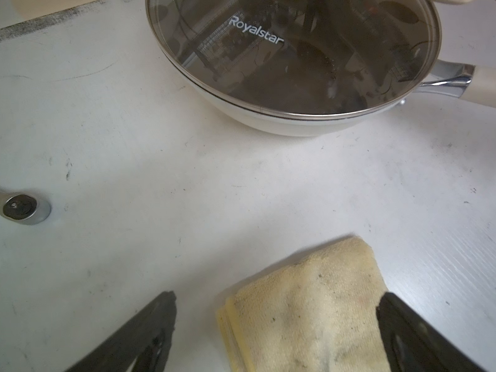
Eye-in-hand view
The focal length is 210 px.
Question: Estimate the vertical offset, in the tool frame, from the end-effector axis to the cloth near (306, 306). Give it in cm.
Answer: Move the gripper 7.8 cm down.

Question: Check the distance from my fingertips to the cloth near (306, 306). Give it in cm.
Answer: The cloth near (306, 306) is 9.7 cm away.

